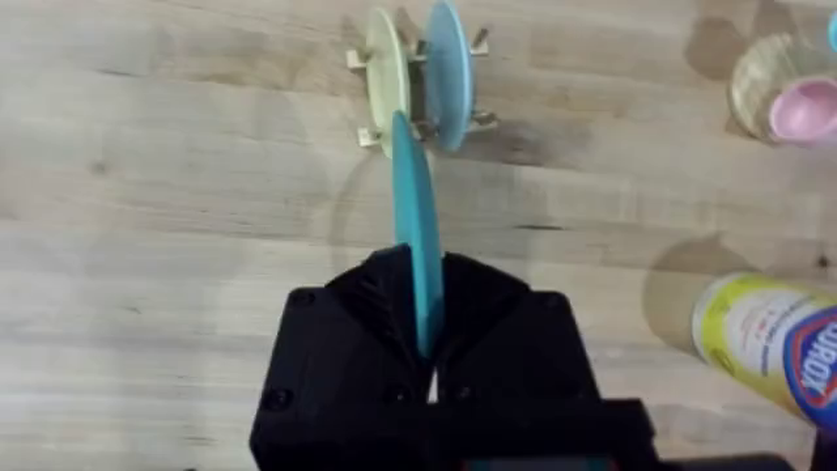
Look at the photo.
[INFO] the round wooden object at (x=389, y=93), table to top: 116 millimetres.
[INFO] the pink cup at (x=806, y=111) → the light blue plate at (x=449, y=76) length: 329 millimetres.
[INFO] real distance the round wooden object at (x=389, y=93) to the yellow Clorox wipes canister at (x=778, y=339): 370 millimetres.
